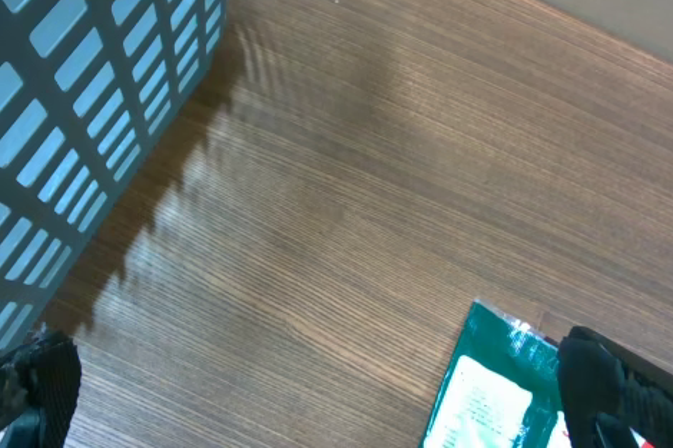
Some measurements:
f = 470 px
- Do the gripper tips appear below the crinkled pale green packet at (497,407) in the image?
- No.
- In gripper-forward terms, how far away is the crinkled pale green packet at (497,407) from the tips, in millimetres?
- Roughly 139 mm.
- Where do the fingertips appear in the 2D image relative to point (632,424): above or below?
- Above.
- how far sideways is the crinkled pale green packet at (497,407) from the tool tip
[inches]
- Right 4.5 in.
